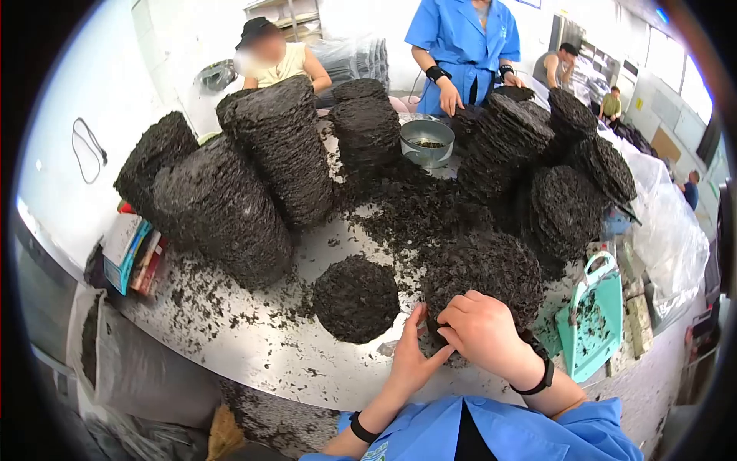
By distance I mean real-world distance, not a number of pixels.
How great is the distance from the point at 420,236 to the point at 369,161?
319 millimetres

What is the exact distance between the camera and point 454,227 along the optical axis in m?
0.63

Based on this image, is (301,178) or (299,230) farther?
(299,230)

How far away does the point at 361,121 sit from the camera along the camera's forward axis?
2.111ft

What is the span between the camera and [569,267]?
559 millimetres

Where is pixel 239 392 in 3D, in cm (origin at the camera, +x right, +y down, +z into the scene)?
(-79.0, 88.7, 97.8)

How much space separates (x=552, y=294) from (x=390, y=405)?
51.9 centimetres

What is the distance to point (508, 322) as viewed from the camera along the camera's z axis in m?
0.25

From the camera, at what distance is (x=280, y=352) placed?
484 millimetres

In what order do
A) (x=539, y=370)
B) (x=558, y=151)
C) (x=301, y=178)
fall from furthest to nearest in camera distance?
(x=558, y=151) > (x=301, y=178) > (x=539, y=370)

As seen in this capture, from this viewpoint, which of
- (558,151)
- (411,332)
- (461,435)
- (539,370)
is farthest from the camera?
(558,151)

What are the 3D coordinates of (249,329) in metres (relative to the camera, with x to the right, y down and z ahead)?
(-0.328, 0.235, 0.518)

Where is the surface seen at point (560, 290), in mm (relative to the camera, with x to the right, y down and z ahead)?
(526, 148, 516)

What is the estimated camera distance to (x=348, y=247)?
0.64m

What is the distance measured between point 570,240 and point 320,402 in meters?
0.66

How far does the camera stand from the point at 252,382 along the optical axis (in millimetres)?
442

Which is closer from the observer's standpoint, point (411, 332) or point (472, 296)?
point (472, 296)

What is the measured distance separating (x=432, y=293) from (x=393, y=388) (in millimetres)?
166

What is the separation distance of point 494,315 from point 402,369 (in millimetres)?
156

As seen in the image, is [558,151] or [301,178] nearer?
[301,178]

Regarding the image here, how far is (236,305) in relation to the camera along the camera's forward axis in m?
0.55

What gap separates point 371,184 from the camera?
2.412 ft

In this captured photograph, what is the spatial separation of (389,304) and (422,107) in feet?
3.40
